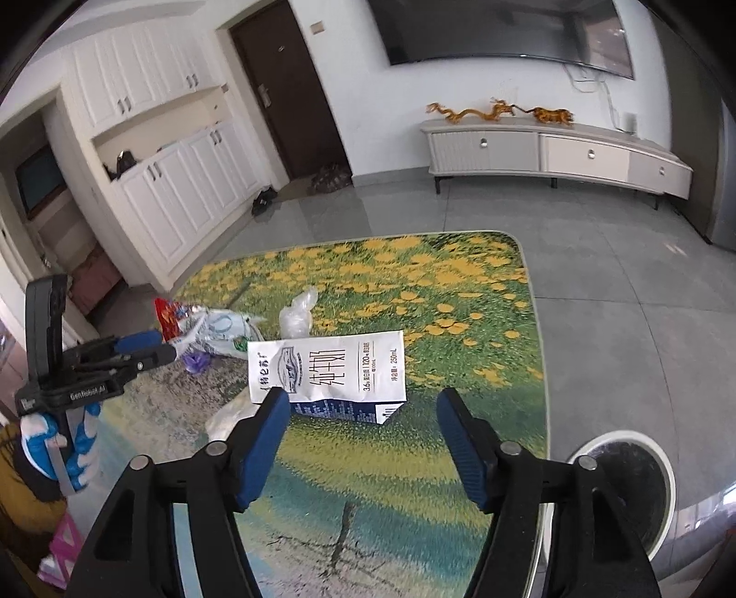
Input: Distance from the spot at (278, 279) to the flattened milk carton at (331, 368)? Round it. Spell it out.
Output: nine inches
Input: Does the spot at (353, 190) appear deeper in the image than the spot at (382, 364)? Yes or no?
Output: yes
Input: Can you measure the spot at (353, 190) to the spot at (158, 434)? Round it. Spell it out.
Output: seventy-seven inches
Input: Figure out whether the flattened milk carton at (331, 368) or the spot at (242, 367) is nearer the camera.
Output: the flattened milk carton at (331, 368)
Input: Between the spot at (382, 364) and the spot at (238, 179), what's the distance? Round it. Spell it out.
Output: one hundred five inches
